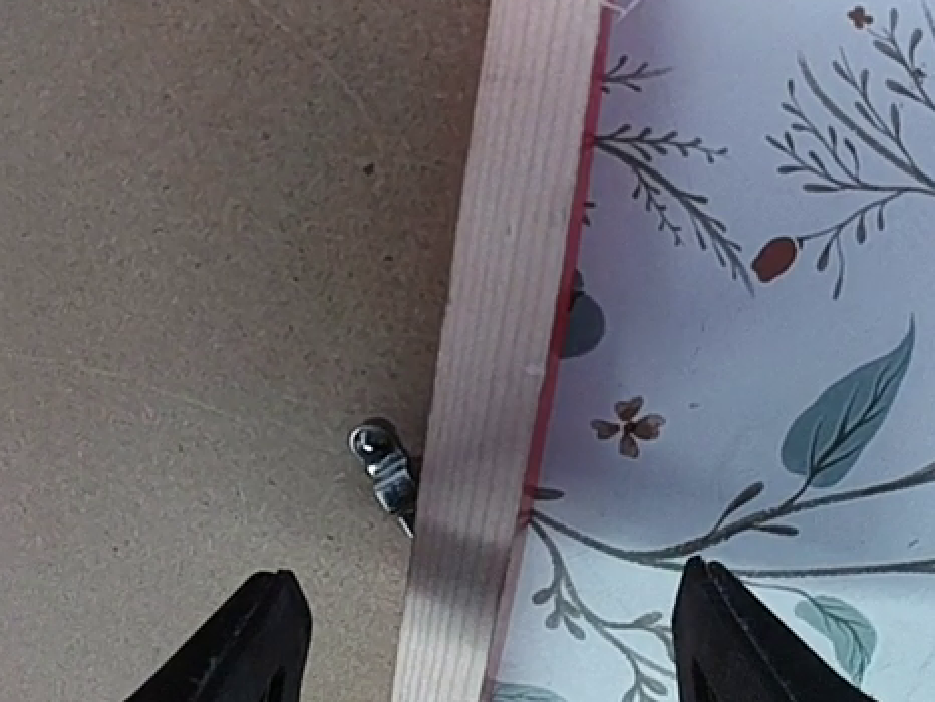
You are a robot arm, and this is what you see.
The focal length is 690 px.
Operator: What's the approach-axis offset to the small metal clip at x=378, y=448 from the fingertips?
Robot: That'd be 1.1 inches.
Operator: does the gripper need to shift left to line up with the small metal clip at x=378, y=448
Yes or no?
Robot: Yes.
